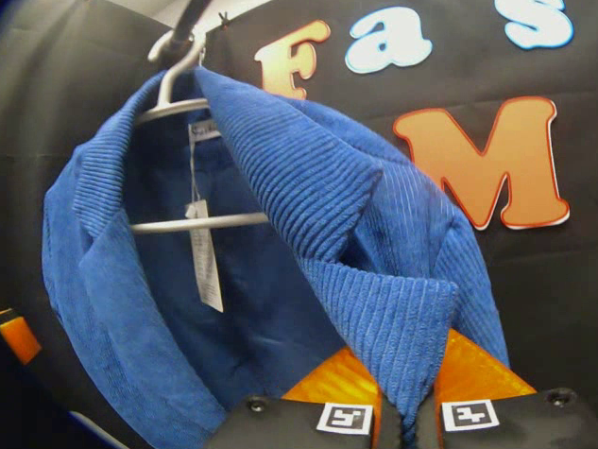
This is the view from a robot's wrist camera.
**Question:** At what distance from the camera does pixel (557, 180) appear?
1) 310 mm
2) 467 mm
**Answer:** 2

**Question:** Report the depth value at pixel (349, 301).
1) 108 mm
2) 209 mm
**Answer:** 1

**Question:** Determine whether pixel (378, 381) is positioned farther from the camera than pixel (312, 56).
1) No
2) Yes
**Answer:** 1

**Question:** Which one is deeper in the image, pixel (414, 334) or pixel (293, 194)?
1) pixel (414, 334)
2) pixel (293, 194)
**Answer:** 2

